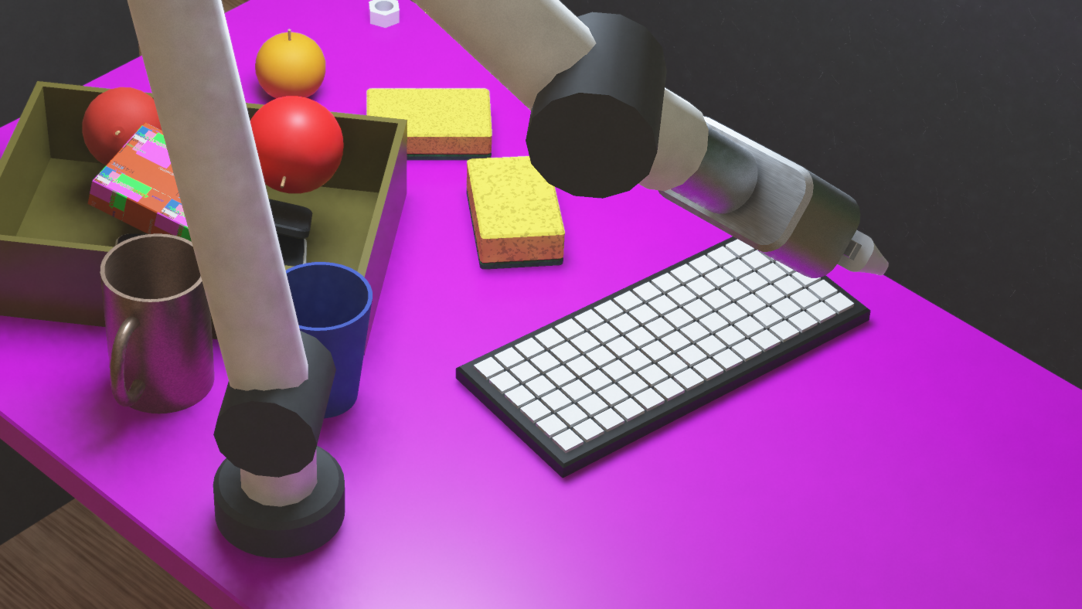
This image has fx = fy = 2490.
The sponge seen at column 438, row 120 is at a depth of 2.1m.
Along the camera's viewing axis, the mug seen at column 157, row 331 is 1.8m out.
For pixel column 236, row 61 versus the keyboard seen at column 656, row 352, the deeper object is pixel column 236, row 61.
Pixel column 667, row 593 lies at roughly 1.7m from the camera.
